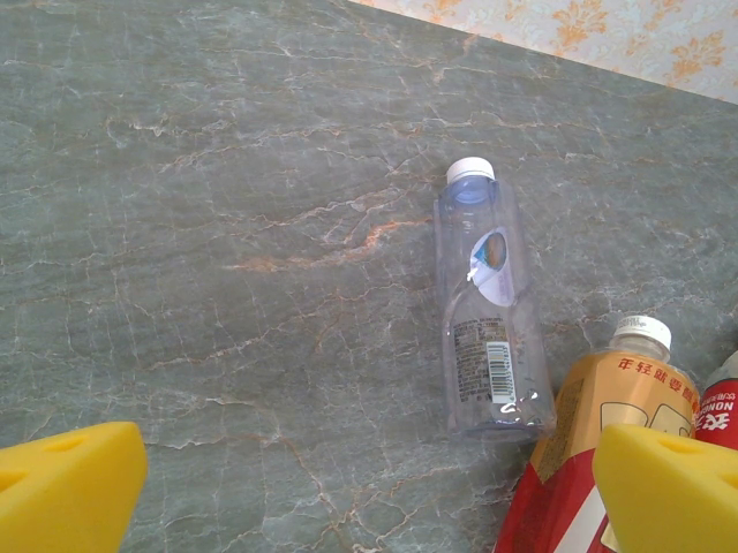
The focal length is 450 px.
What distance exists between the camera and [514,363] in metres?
0.221

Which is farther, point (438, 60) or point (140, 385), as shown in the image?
point (438, 60)

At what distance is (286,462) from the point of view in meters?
0.225

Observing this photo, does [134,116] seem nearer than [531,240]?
Yes

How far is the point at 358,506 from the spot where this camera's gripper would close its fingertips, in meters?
0.152

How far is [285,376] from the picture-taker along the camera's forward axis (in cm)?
24.6

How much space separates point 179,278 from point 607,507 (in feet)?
0.762

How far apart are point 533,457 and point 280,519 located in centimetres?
13.2

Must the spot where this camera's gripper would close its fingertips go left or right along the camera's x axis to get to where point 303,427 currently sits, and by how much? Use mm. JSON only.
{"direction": "left", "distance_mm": 32}

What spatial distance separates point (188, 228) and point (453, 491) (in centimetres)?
21.3

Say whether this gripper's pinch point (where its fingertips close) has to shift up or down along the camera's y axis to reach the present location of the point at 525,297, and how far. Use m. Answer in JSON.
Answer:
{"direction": "up", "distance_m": 0.024}

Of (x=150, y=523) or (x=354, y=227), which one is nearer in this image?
(x=150, y=523)

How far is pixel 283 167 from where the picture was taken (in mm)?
316

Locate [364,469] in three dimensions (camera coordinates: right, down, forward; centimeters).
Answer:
(0.1, 9.9, 23.3)

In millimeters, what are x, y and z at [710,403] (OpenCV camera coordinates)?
(209, 76, 270)

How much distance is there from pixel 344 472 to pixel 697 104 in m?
0.560

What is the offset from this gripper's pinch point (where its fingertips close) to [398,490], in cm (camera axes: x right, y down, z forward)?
(1.7, 7.5, 13.8)

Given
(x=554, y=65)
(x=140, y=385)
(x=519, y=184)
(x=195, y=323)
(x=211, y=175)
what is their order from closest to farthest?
(x=140, y=385) < (x=195, y=323) < (x=211, y=175) < (x=519, y=184) < (x=554, y=65)

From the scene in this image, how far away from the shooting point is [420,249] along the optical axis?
0.311m

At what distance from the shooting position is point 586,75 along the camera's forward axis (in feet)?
1.570

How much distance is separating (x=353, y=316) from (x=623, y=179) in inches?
11.67

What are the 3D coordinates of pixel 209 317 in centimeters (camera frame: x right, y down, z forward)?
(-8.6, 2.2, 25.2)

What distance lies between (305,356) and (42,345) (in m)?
0.131

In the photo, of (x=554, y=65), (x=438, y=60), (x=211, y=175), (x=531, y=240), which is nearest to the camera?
(x=211, y=175)

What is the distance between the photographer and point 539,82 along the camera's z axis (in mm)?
449

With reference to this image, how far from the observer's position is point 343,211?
310mm

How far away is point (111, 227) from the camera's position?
263 mm
